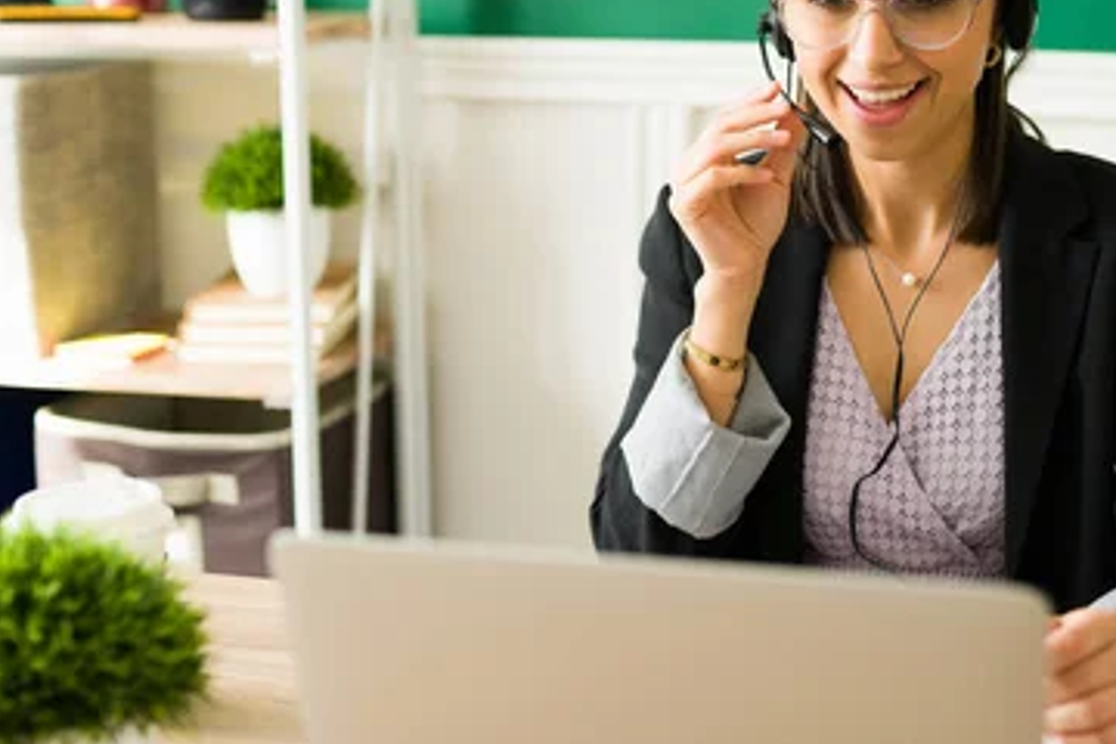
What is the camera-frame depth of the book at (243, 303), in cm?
237.1
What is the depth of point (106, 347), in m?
2.369
